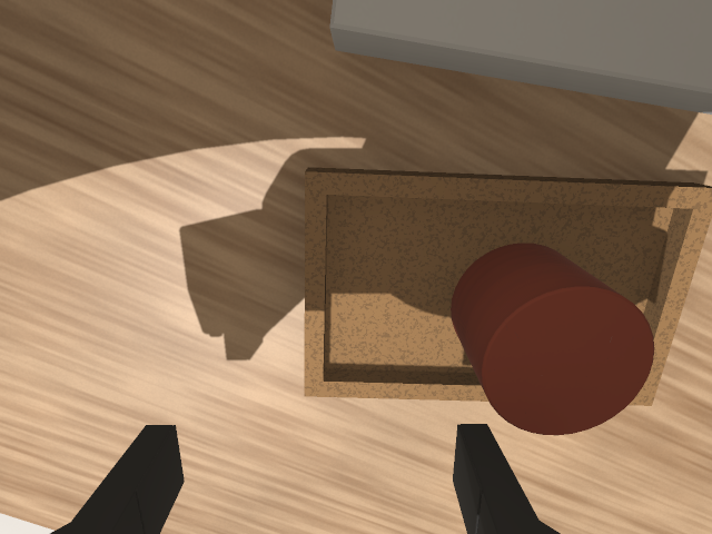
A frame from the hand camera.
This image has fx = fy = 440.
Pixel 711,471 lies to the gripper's right.
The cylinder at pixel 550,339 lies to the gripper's right.
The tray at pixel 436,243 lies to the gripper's right.
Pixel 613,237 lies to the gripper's right.
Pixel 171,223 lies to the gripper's left.
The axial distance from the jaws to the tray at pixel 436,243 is 1.6 in.
